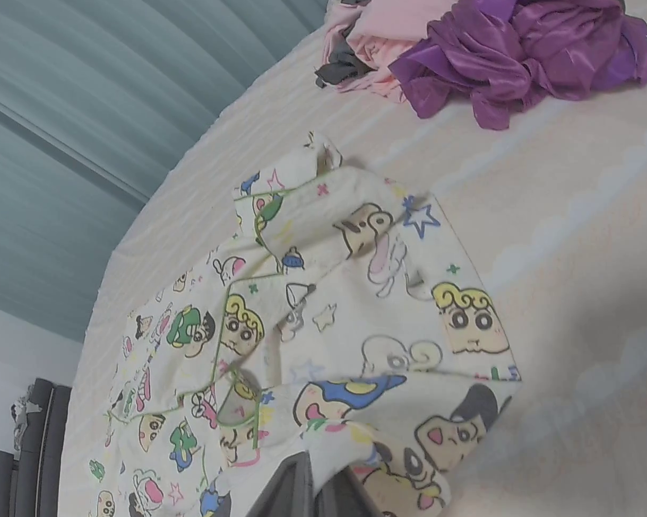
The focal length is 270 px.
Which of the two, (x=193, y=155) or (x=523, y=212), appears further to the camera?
(x=193, y=155)

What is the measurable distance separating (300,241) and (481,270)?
11.5cm

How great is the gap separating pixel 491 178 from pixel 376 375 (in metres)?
0.15

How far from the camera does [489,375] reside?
4.44 inches

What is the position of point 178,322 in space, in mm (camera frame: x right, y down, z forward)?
(-157, 65, 268)

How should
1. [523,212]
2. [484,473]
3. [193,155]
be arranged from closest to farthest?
[484,473]
[523,212]
[193,155]

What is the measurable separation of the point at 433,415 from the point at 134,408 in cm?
32.7

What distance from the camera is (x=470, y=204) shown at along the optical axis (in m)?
0.17

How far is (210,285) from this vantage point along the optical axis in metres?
0.28

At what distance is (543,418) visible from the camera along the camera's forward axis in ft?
0.29

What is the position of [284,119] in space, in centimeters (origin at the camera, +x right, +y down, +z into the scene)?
(-6.6, -25.4, 48.2)

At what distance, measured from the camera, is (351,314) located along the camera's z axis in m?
0.17

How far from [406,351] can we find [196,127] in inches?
60.59

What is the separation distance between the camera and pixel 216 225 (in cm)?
40.9

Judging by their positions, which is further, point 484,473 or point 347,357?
point 347,357

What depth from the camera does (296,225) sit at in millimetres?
173

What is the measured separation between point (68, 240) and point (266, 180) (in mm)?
1902

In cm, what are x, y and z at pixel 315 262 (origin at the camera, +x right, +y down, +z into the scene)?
(-0.6, 0.3, 20.1)

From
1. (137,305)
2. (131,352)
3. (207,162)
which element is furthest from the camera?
(207,162)

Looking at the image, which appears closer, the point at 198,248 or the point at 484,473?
the point at 484,473

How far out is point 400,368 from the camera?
133mm

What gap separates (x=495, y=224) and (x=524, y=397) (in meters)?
0.10

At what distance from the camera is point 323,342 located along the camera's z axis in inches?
6.67
